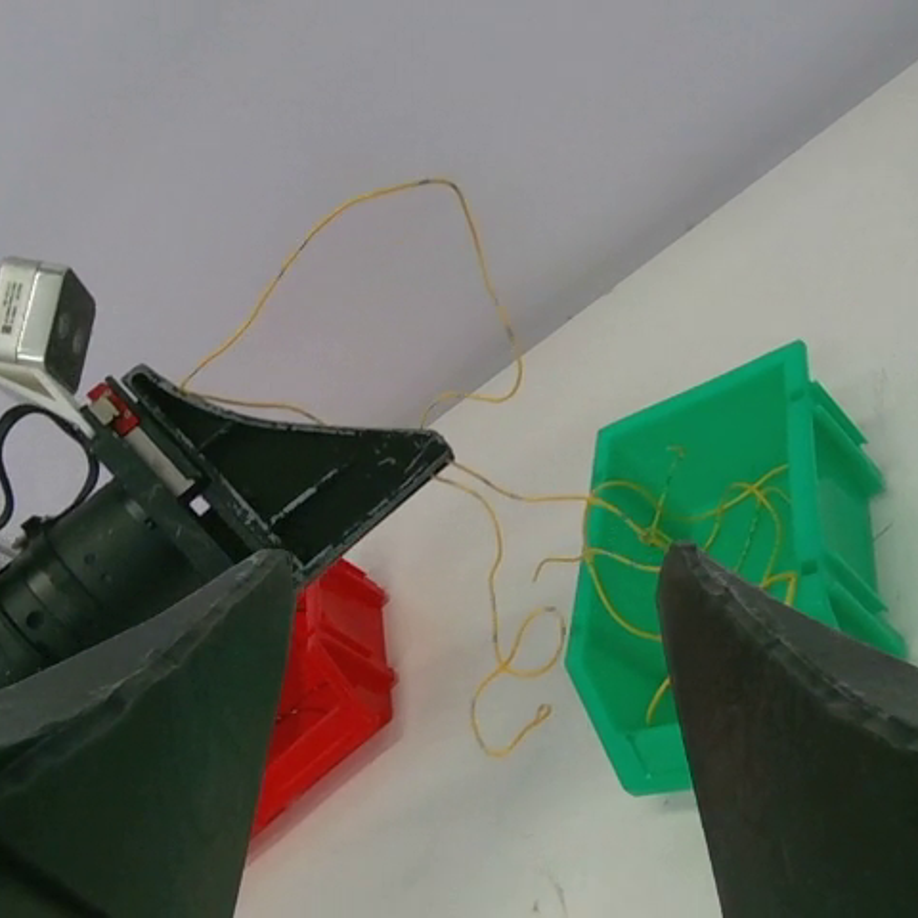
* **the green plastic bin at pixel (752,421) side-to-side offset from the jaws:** Right by 13.6 cm
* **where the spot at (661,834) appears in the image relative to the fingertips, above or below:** Below
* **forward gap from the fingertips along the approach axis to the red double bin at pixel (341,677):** 16.0 cm
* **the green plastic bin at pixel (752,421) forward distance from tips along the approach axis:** 19.6 cm
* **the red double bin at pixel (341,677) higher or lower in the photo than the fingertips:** Lower
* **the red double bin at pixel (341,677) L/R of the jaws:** Left
